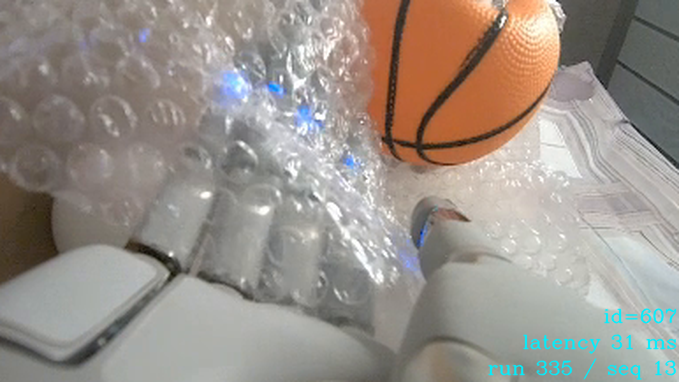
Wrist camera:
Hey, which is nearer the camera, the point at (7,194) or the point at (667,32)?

the point at (7,194)

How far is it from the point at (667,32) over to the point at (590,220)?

144.5 cm

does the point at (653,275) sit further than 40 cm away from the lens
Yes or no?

yes

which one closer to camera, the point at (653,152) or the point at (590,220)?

the point at (590,220)

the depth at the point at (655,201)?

80.5 cm

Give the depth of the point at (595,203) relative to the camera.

80.9 cm

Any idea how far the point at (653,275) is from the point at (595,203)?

18.5 cm

